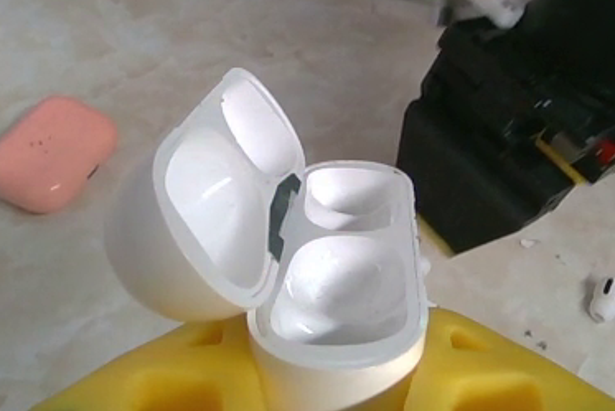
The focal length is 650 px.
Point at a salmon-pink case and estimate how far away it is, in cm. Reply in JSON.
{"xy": [42, 160], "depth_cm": 29.3}
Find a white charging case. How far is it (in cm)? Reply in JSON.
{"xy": [221, 226], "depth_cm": 7.7}
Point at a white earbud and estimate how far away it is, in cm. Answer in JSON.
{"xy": [610, 301], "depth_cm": 31.4}
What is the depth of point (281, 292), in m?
0.077
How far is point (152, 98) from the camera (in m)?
0.355
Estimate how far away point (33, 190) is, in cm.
28.6
